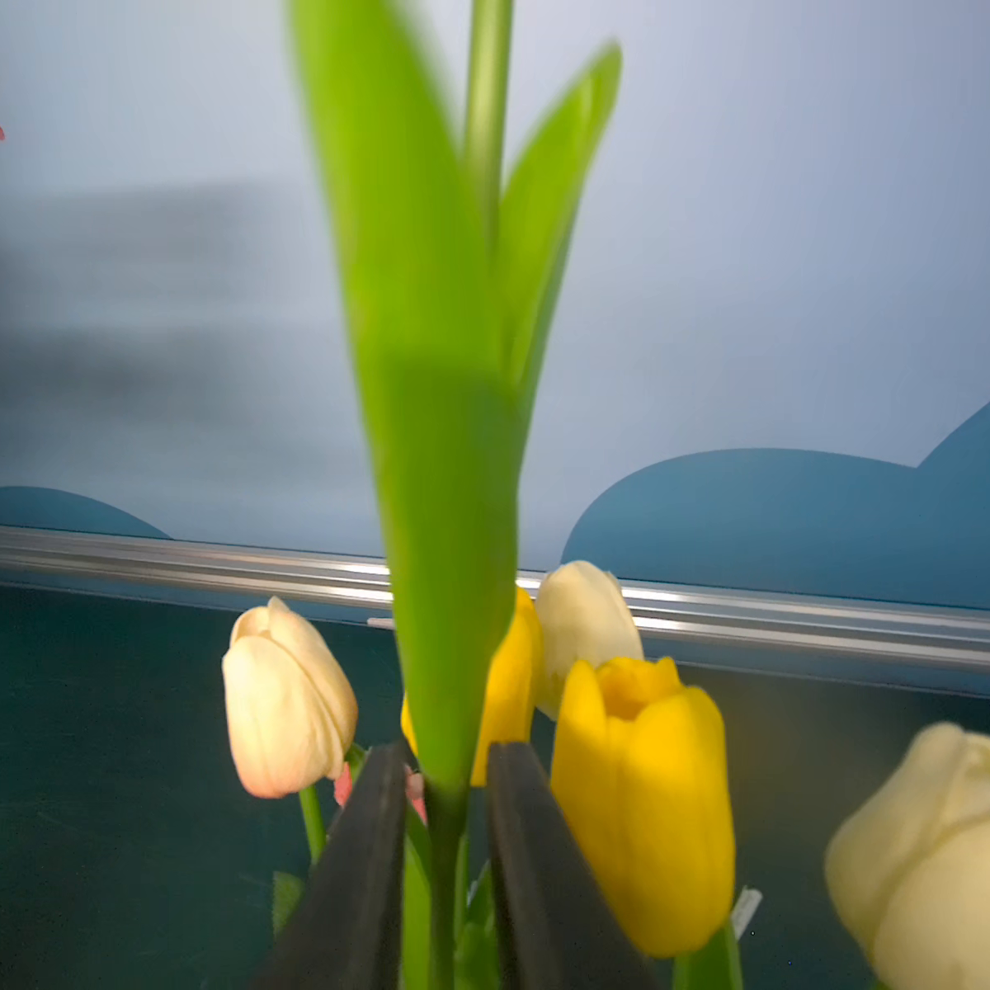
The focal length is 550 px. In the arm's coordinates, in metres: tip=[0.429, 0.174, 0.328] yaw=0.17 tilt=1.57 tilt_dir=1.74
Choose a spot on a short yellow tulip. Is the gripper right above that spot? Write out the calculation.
Short yellow tulip: pixel (638, 751)
Where the gripper would land: (435, 784)
Offset right in the image: about 0.037 m
Offset up in the image: about 0.006 m
Image right, in the arm's axes = (cos(yaw), sin(yaw)) = (cos(0.17), sin(0.17)) = (0.986, 0.169)
Image up, in the arm's axes = (-sin(yaw), cos(yaw)) = (-0.169, 0.986)
Move = offset right * image right + offset up * image up = 0.037 * (0.986, 0.169) + 0.006 * (-0.169, 0.986) = (0.035, 0.012) m
New position = tip + move = (0.429, 0.174) + (0.035, 0.012) = (0.464, 0.186) m
Distance to move = sqrt(0.035^2 + 0.012^2) = 0.037 m
Lined up (within 0.02 m)? 0.037 >= 0.02, so no
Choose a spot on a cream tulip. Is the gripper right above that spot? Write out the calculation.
Cream tulip: pixel (285, 685)
Where the gripper would land: (435, 784)
Offset right in the image: about -0.041 m
Offset up in the image: about 0.044 m
Image right, in the arm's axes = (cos(yaw), sin(yaw)) = (cos(0.17), sin(0.17)) = (0.986, 0.169)
Image up, in the arm's axes = (-sin(yaw), cos(yaw)) = (-0.169, 0.986)
Move = offset right * image right + offset up * image up = -0.041 * (0.986, 0.169) + 0.044 * (-0.169, 0.986) = (-0.048, 0.036) m
New position = tip + move = (0.429, 0.174) + (-0.048, 0.036) = (0.381, 0.210) m
Distance to move = sqrt((-0.048)^2 + 0.036^2) = 0.060 m
Lined up (within 0.02 m)? 0.060 >= 0.02, so no
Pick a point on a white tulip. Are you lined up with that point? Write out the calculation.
White tulip: pixel (978, 857)
Where the gripper would land: (435, 784)
Offset right in the image: about 0.088 m
Offset up in the image: about -0.006 m
Image right, in the arm's axes = (cos(yaw), sin(yaw)) = (cos(0.17), sin(0.17)) = (0.986, 0.169)
Image up, in the arm's axes = (-sin(yaw), cos(yaw)) = (-0.169, 0.986)
Move = offset right * image right + offset up * image up = 0.088 * (0.986, 0.169) + (-0.006) * (-0.169, 0.986) = (0.088, 0.009) m
New position = tip + move = (0.429, 0.174) + (0.088, 0.009) = (0.517, 0.183) m
Distance to move = sqrt(0.088^2 + 0.009^2) = 0.088 m
Lined up (within 0.02 m)? 0.088 >= 0.02, so no
